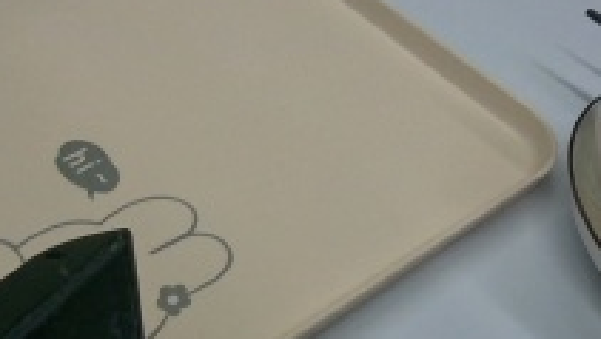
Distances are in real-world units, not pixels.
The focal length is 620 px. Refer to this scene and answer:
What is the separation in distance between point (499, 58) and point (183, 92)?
0.567 ft

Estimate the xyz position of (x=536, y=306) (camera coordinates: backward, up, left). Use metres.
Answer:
(-0.223, -0.052, -0.090)

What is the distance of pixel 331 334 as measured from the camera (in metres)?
0.210

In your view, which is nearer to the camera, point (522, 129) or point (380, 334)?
point (380, 334)

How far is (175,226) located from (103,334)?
0.156m

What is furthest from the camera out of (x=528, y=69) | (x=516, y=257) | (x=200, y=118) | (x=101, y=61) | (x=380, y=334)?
(x=528, y=69)

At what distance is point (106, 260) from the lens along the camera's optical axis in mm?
83

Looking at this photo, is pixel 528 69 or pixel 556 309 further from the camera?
pixel 528 69

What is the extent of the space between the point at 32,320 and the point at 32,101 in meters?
0.231

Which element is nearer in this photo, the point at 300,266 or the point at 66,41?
the point at 300,266

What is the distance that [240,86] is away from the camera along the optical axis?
299 millimetres

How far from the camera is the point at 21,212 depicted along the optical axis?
0.777 ft

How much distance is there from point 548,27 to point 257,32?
0.178m

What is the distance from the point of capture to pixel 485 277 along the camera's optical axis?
0.231 m

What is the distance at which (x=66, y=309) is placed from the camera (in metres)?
0.074

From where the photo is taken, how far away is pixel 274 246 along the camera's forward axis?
23.4cm

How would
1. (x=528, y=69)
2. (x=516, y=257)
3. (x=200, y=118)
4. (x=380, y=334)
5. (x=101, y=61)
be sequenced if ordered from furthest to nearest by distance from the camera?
(x=528, y=69), (x=101, y=61), (x=200, y=118), (x=516, y=257), (x=380, y=334)

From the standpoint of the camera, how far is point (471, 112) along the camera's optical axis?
298mm

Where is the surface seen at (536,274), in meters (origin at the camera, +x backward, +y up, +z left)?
(-0.234, -0.042, -0.094)

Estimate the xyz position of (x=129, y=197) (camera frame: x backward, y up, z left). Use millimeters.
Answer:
(-245, -11, 64)

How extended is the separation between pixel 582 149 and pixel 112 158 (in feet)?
0.620

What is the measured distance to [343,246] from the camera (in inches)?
9.27
